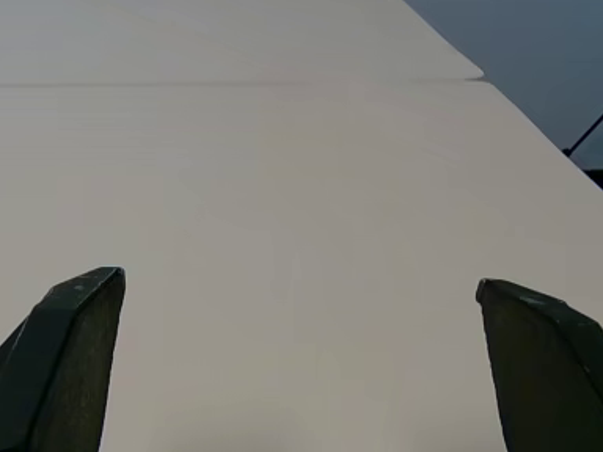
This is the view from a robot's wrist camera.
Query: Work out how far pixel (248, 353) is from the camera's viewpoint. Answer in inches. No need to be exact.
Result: It's roughly 9 inches from the lens.
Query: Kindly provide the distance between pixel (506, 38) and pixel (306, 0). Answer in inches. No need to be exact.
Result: Estimated: 32 inches.
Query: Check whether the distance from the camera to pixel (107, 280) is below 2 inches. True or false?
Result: False
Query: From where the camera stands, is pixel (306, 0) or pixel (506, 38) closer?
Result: Pixel (306, 0) sits closer.
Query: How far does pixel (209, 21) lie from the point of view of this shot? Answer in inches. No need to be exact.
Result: That's 19 inches.
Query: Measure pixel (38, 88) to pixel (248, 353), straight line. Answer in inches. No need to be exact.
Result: My estimate is 10 inches.
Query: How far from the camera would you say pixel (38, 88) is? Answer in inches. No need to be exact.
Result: I'd estimate 15 inches.
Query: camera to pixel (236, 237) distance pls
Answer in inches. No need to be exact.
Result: The depth is 11 inches.
